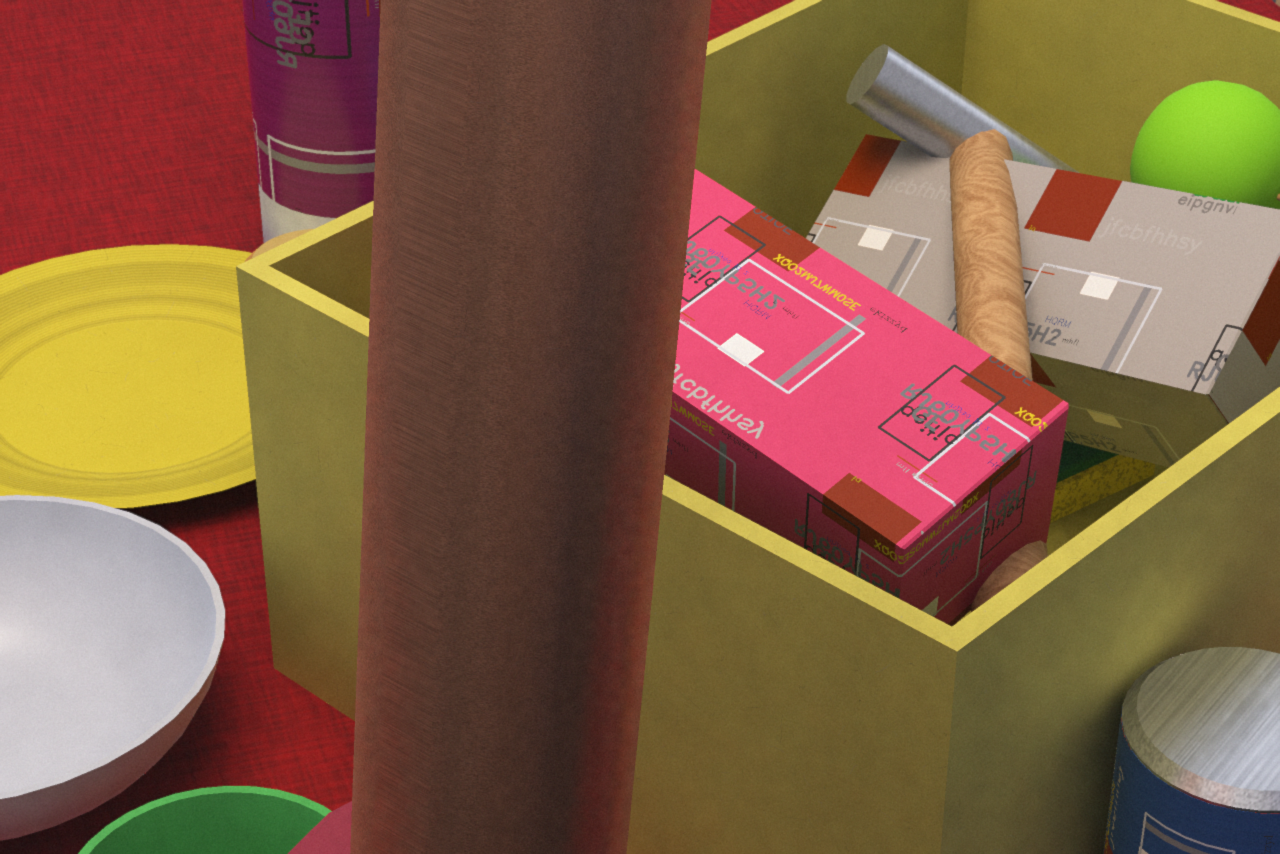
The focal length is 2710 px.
Which is closer: the plate located at column 124, row 376, the box located at column 1099, row 288?
(A) the plate
(B) the box
-> (B) the box
Report the depth value at the surface at column 354, row 458.
(A) 43 cm
(B) 90 cm
-> (B) 90 cm
From the camera's point of view, is the surface at column 169, row 297 more than 200 cm away?
(A) Yes
(B) No
-> (B) No
Which is closer to the camera if you compare the surface at column 211, row 292 and the surface at column 1105, row 516?
(A) the surface at column 211, row 292
(B) the surface at column 1105, row 516
-> (B) the surface at column 1105, row 516
Does the surface at column 569, row 290 or the surface at column 958, row 585 sit farther from the camera?
(A) the surface at column 569, row 290
(B) the surface at column 958, row 585
-> (B) the surface at column 958, row 585
How far from the camera would you say the surface at column 445, row 352 is?
(A) 56 cm
(B) 32 cm
(C) 97 cm
-> (A) 56 cm
